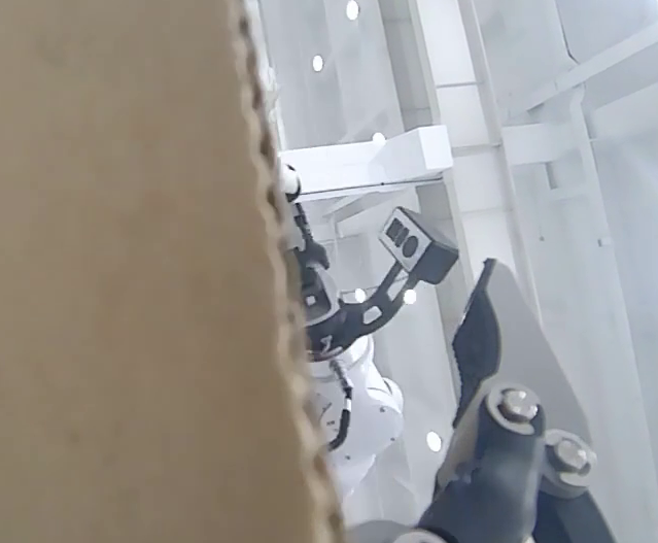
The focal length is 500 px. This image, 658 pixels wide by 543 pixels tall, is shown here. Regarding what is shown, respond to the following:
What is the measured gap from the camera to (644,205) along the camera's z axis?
4.737m

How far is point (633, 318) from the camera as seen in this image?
4972 mm

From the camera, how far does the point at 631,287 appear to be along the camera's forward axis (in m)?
4.946

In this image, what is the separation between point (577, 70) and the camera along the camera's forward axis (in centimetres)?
481.7

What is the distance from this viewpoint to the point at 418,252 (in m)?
0.393

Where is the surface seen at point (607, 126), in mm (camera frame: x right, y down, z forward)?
(2518, -1334, 4833)

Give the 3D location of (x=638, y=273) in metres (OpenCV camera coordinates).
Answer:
(2.754, 0.011, 4.877)

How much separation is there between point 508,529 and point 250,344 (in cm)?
4.8

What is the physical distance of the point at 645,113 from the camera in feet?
15.059

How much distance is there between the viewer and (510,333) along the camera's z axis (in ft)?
0.344

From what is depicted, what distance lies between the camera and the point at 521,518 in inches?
2.86

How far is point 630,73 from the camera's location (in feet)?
15.084

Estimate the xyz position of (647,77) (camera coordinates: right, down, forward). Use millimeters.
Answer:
(2718, -1667, 4516)
